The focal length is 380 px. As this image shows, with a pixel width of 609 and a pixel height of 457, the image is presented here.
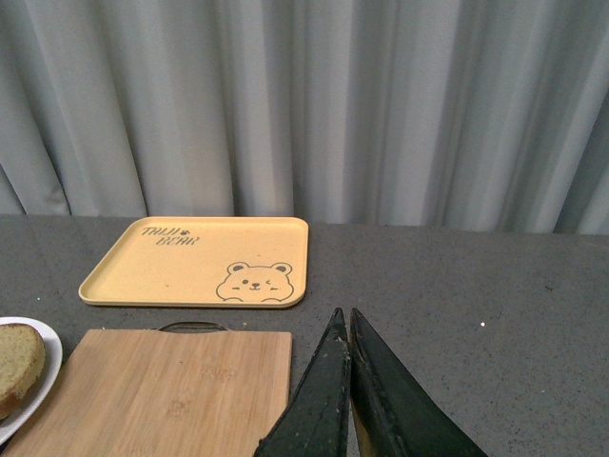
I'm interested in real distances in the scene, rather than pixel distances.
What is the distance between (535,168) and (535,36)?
215 millimetres

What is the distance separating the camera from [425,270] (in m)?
0.562

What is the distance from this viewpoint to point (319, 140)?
0.631 meters

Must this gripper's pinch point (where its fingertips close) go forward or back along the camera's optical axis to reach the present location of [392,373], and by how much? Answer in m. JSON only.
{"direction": "back", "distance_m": 0.026}

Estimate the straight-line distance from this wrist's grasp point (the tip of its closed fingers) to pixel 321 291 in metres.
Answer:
0.426

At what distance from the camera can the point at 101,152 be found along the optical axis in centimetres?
63.3

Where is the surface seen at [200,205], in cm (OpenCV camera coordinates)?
(-18.7, -5.0, 67.7)

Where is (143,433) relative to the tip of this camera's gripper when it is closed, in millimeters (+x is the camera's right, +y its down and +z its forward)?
(-153, 157, 236)

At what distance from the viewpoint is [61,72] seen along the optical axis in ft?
1.820

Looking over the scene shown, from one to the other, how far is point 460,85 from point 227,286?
464 mm

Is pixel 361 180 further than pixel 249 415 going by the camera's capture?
Yes

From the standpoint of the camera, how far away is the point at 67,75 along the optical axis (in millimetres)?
557

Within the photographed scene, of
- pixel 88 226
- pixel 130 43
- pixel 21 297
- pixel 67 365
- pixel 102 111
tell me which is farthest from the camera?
pixel 88 226

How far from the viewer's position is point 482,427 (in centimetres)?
34.9

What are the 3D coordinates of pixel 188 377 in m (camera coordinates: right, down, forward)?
(-0.118, 0.146, 0.383)

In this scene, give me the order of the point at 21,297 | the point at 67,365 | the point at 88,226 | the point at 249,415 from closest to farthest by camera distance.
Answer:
the point at 249,415, the point at 67,365, the point at 21,297, the point at 88,226

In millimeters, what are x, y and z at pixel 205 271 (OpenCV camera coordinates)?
(-148, 57, 563)

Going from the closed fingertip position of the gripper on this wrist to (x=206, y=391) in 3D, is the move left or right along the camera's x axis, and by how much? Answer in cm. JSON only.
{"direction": "left", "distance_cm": 10.4}

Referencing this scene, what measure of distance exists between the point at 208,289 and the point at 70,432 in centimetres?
22.7

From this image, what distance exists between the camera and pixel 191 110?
1.922 feet

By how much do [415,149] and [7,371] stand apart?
592mm

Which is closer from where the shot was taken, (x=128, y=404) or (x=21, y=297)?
(x=128, y=404)

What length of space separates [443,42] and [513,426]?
48.4cm

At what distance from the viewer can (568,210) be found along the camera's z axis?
2.181ft

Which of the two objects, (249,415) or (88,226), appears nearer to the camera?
(249,415)

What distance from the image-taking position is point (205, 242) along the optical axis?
0.635 m

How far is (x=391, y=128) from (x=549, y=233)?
332mm
